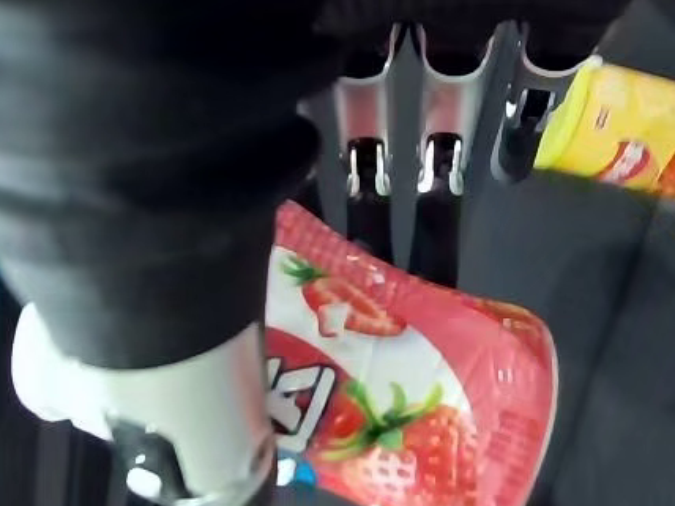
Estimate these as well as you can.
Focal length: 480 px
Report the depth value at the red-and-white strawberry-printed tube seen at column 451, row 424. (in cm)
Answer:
10.0cm.
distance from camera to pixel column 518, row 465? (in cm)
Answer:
9.9cm.
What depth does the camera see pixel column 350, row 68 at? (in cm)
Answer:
13.0cm.
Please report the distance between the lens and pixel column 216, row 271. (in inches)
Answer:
2.4in.
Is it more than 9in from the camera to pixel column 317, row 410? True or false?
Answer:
False.
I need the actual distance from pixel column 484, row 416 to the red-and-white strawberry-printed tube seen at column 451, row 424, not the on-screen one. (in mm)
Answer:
7mm.
